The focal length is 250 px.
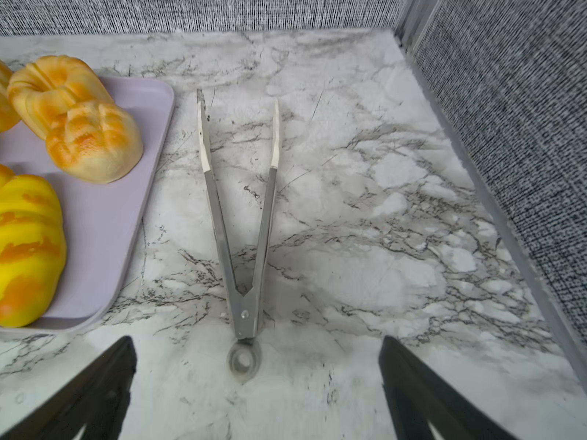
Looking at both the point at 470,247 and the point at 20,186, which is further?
the point at 470,247

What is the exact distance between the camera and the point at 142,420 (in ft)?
0.515

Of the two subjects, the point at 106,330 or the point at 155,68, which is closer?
the point at 106,330

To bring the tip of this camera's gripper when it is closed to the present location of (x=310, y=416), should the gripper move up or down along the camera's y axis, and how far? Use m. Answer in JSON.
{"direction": "down", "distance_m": 0.078}

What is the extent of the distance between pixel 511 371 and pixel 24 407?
1.138ft

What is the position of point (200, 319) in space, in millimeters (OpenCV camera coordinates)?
(-75, 74, 188)

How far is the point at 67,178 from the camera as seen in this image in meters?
0.219

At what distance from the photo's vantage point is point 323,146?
283 millimetres

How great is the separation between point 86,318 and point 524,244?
1.454 feet

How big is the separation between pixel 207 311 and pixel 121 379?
0.119 meters

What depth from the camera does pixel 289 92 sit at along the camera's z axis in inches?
12.43

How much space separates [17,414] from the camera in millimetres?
145

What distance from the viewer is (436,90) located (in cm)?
42.1

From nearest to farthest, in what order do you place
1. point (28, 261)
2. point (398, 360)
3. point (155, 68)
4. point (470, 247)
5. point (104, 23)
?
point (398, 360) < point (28, 261) < point (470, 247) < point (155, 68) < point (104, 23)

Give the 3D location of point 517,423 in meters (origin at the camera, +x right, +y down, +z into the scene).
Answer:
(0.150, 0.129, 0.196)

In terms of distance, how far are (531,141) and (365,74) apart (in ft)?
0.643

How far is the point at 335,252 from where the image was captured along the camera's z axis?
0.753 feet

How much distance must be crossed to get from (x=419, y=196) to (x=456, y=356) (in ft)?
0.439

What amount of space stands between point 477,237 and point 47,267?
367 millimetres

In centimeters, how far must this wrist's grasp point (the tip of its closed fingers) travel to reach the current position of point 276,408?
10.8

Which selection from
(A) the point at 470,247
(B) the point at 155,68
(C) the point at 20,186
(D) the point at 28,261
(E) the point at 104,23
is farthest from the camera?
(E) the point at 104,23

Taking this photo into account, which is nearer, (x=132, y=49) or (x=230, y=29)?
(x=132, y=49)

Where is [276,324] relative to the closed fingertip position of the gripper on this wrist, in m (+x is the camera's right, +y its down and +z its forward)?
(-0.001, 0.030, 0.101)

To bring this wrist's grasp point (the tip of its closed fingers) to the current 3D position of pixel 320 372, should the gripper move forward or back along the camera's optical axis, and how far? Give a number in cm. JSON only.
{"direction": "forward", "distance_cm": 9.3}

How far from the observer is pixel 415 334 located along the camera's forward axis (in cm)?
21.0

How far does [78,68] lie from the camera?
0.225 meters

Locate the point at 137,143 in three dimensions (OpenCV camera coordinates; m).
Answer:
(-0.157, -0.072, 0.226)
